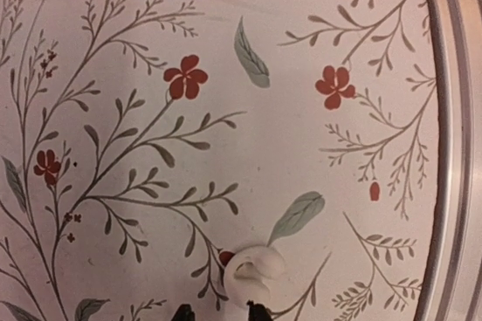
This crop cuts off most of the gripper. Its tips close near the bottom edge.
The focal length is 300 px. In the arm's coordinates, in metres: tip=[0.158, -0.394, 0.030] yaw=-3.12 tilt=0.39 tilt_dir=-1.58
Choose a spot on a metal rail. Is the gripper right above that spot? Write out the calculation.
Metal rail: at (468, 170)
Spot straight below the gripper: (221, 281)
Gap right in the picture ≈ 0.129 m
Gap up in the picture ≈ 0.047 m
Picture right, in the arm's axes = (cos(yaw), sin(yaw)) = (cos(-3.12), sin(-3.12)) = (-1.000, -0.022)
Picture up, in the arm's axes = (-sin(yaw), cos(yaw)) = (0.022, -1.000)
Move = gap right · picture right + gap up · picture up = 0.129 · (-1.000, -0.022) + 0.047 · (0.022, -1.000) = (-0.128, -0.050) m
New position = tip + move = (0.158, -0.394) + (-0.128, -0.050) = (0.030, -0.444) m
Length of the move = √((-0.128)² + (-0.050)²) = 0.137 m
Lined up (within 0.02 m)? 0.137 ≥ 0.02, so no
